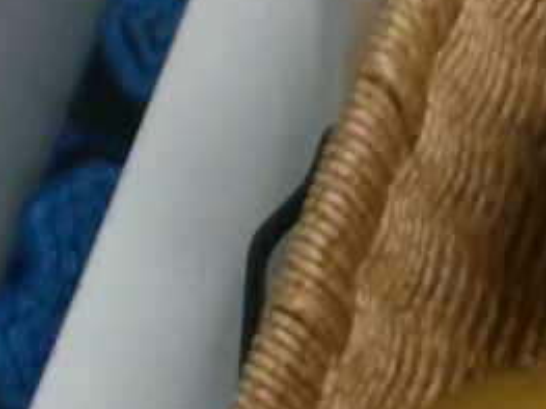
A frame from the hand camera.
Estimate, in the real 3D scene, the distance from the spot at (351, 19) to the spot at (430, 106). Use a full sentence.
The spot at (430, 106) lies at a distance from the spot at (351, 19) of about 7 centimeters.

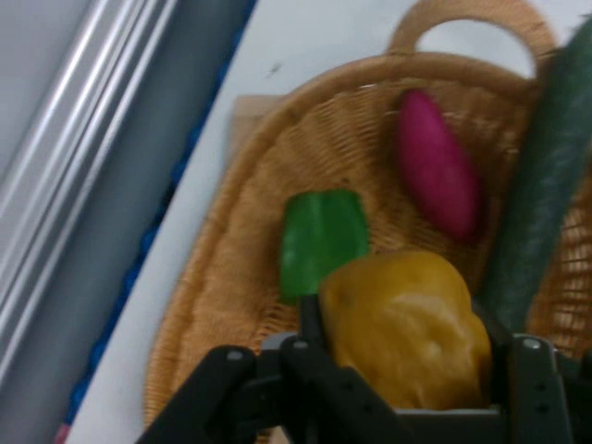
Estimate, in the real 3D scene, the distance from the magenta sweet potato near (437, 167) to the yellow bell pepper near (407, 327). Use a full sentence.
The yellow bell pepper near (407, 327) lies at a distance from the magenta sweet potato near (437, 167) of about 26 centimeters.

